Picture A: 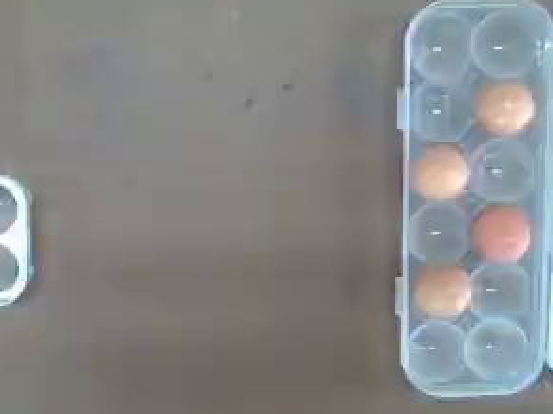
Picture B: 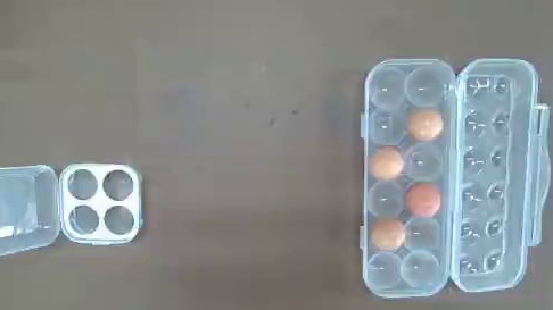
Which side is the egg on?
right
